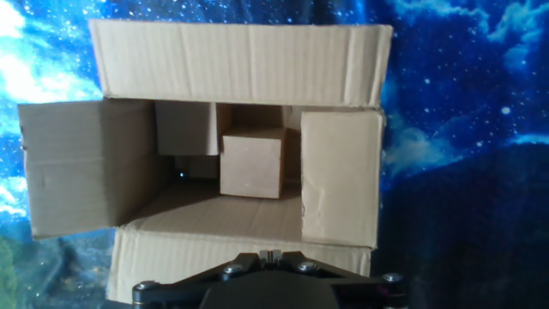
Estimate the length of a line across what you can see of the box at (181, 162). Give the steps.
Actual size ~ 24.8 cm
Opposite edges: (26, 159), (378, 166)
Size in the image = sqrt((378 - 26)**2 + (166 - 159)**2) = 352 px
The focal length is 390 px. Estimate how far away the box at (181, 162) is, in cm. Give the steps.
Distance from the camera = focal length * actual size / size in the image = 390 * 24.8 / 352 = 27.5 cm
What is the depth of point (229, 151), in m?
0.365
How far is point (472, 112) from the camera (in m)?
0.391
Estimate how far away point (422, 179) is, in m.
0.413
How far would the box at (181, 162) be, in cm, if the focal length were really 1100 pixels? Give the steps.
Distance from the camera = focal length * actual size / size in the image = 1100 * 24.8 / 352 = 77.5 cm
